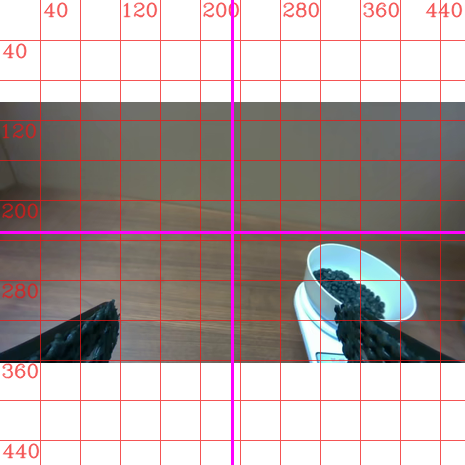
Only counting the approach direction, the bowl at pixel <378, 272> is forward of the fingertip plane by 28 centimeters.
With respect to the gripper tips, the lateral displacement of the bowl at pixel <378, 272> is 26 centimeters to the right.
